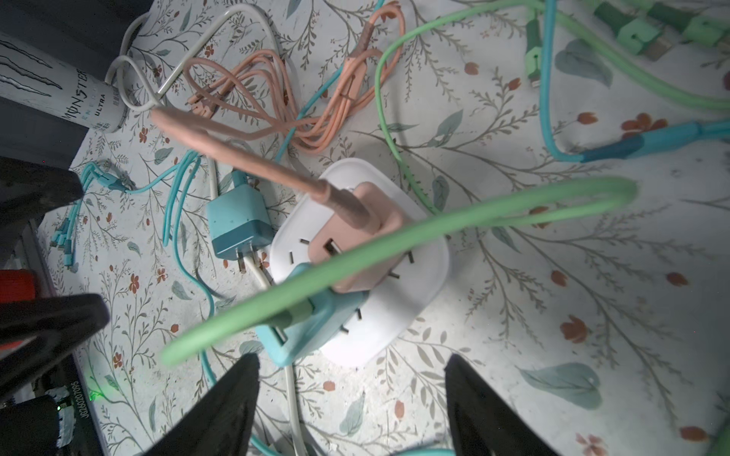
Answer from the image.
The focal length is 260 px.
[request] Leaving out the nearer of the white can at pixel [74, 91] and the teal plug at pixel [239, 224] to the camera, is the teal plug at pixel [239, 224] the one left?
A. yes
B. no
[reply] B. no
[request] Which side of the frame, right or left, would you cut away to lose the teal plug at pixel [239, 224] while keeping the white can at pixel [74, 91]?
A. left
B. right
[reply] B. right
[request] Panning which way, left or right, would carry the teal plug at pixel [239, 224] out of view before it ever reaches the centre?
A. right
B. left
[reply] A. right
[request] Which side of the photo is the white can at pixel [74, 91] not on, left or right?
A. right
B. left
[reply] A. right
[request] For a loop over y counting up from 0 in top-left-origin pixel coordinates, which is reached first, the white can at pixel [74, 91] or the teal plug at pixel [239, 224]?
A. the teal plug
B. the white can
[reply] B. the white can
[request] If objects in the photo were listed from top to bottom, which of the white can at pixel [74, 91] or the teal plug at pixel [239, 224] would come later?
A. the teal plug
B. the white can
[reply] A. the teal plug
